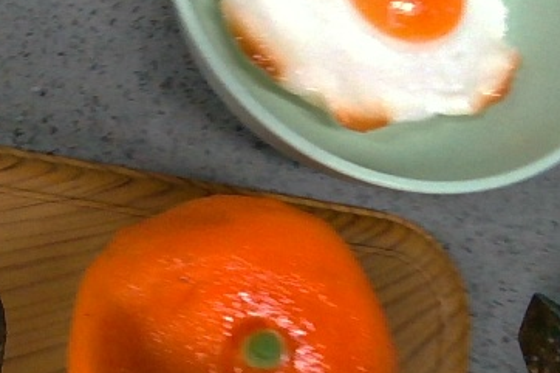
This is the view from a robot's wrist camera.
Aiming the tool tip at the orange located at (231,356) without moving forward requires 5 millimetres left and 14 millimetres down.
